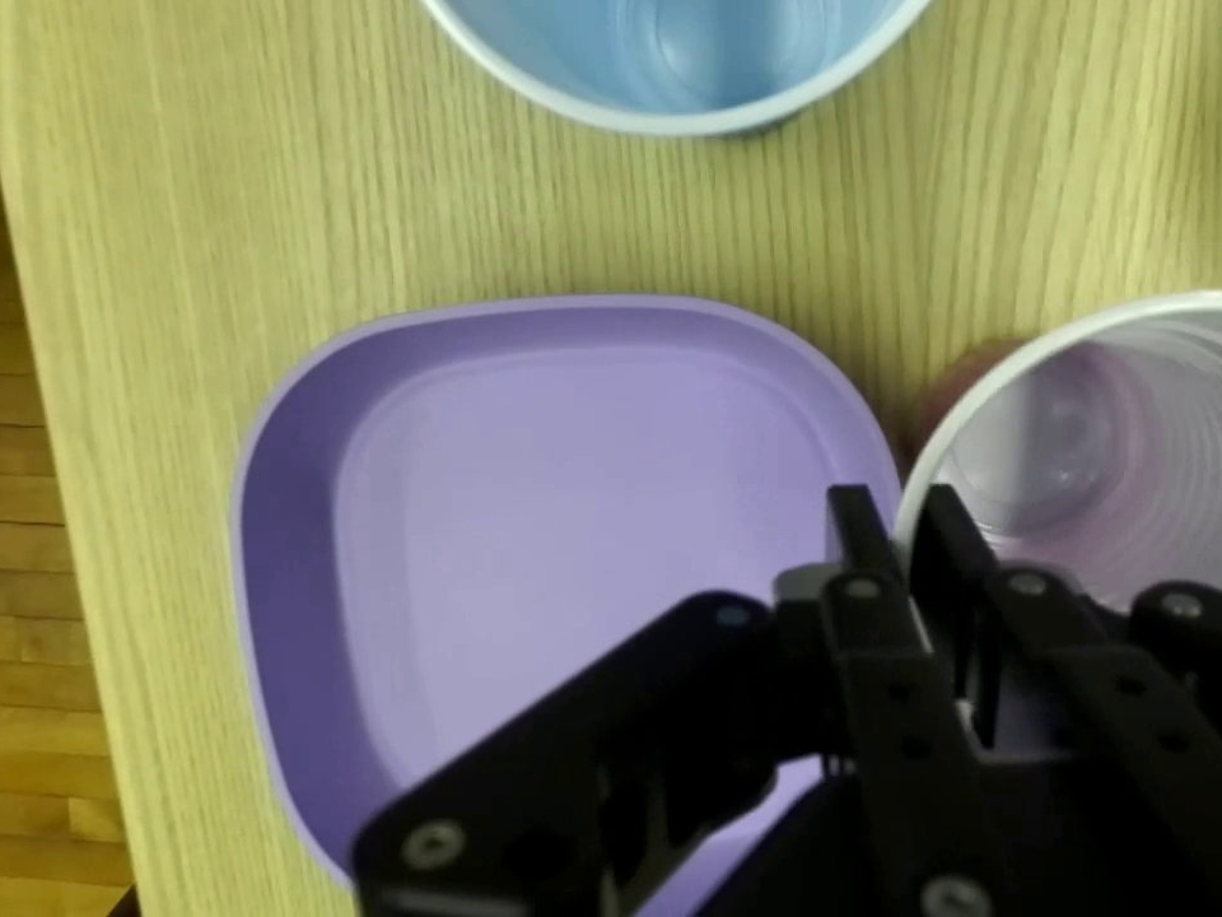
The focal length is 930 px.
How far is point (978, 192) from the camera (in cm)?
25.2
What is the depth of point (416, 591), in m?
0.28
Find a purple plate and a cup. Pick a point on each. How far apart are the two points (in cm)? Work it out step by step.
Purple plate: pixel (539, 462), depth ≈ 27.4 cm
Cup: pixel (668, 68), depth ≈ 25.8 cm
Difference in the image plane ≈ 11.6 cm
Depth difference = 27.4 − 25.8 = 1.6 cm
Straight-line distance = √(difference in the image plane² + depth difference²) = √(11.6² + 1.6²) = 11.7 cm
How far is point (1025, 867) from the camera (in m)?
0.08
